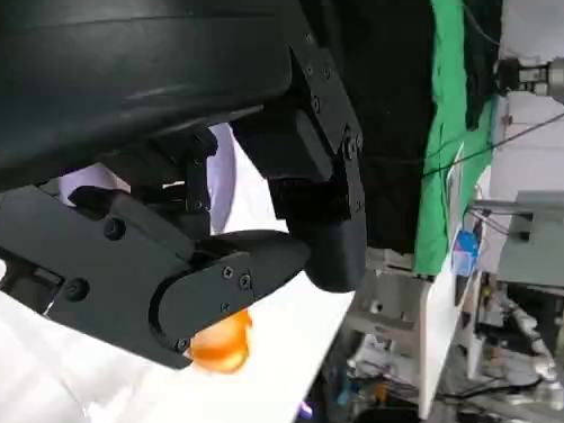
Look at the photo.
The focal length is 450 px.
Could you work out the distance between the pumpkin seen at (220, 345) and the spot at pixel (510, 16)? No need to be exact.

approximately 180 cm

Is the camera closer to the pumpkin seen at (220, 345) than to the spot at pixel (446, 208)? Return a boolean.

true

What distance separates the spot at pixel (510, 16) from the camera? No need to be exact.

approximately 169 cm

